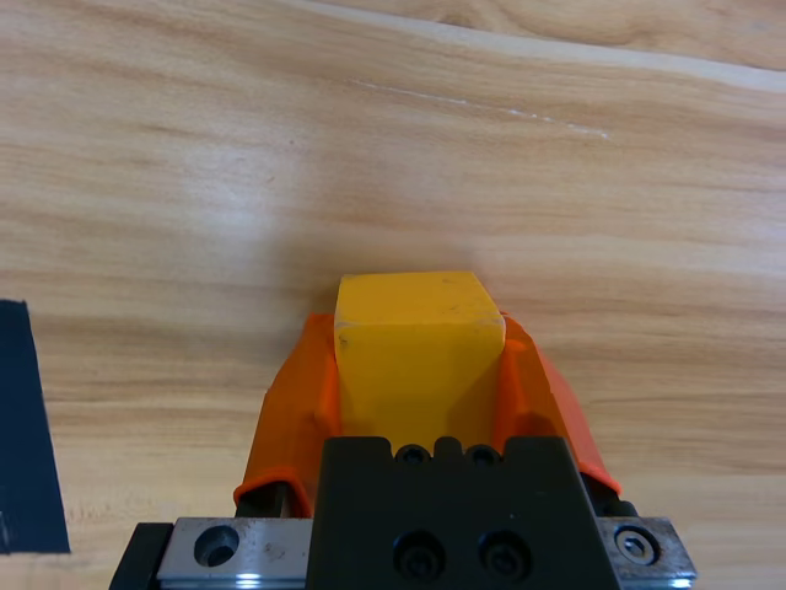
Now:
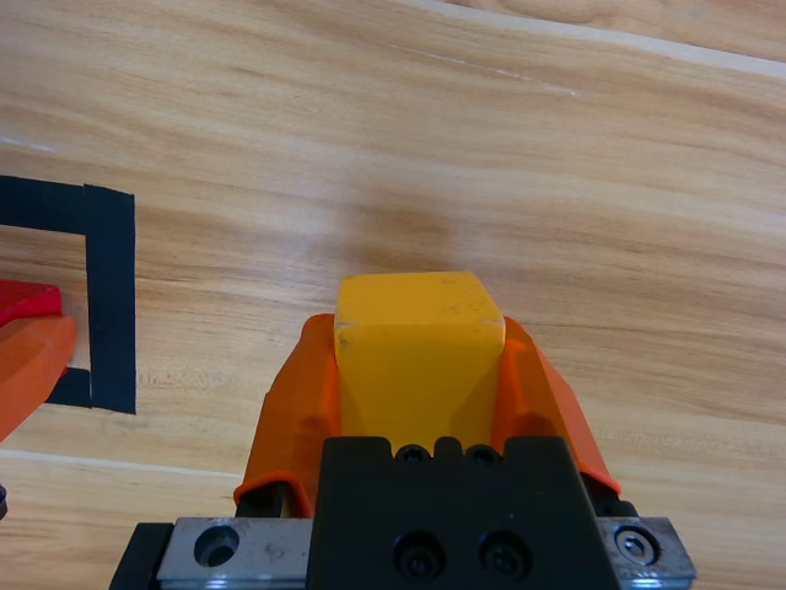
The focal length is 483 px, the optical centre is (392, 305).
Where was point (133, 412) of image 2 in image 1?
[67, 551]
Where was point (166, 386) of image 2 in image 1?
[106, 518]
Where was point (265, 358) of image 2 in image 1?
[230, 474]
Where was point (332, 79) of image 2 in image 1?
[287, 134]
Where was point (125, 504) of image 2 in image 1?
out of view
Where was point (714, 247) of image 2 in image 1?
[759, 302]
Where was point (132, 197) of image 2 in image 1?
[23, 304]
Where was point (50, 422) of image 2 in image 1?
out of view
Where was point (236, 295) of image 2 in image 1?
[184, 409]
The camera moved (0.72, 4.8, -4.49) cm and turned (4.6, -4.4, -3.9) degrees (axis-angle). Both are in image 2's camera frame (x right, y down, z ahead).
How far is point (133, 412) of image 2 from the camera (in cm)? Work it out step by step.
Match in image 1: (67, 551)
Lens distortion: small
With the camera's turn undone = (67, 551) rotated by (-4.6, 4.4, 3.9) degrees = (89, 566)
Shift in y = 566 - 412 = 154 px
Pixels from centre = 566 - 305 = 261 px
Depth = (focal length * move down - pixels from centre * move ahead) / shift = (483 * 4.8 - 261 * (-4.49)) / 154 = (2318.4 - (-1171.89)) / 154 = 3490.29 / 154 = 22.7 cm
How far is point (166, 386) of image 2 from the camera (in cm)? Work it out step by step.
Match in image 1: (106, 518)
Lens distortion: small
With the camera's turn undone = (106, 518) rotated by (-4.6, 4.4, 3.9) degrees = (130, 537)
Shift in y = 537 - 386 = 151 px
Pixels from centre = 537 - 305 = 232 px
Depth = (focal length * move down - pixels from centre * move ahead) / shift = (483 * 4.8 - 232 * (-4.49)) / 151 = (2318.4 - (-1041.68)) / 151 = 3360.08 / 151 = 22.3 cm
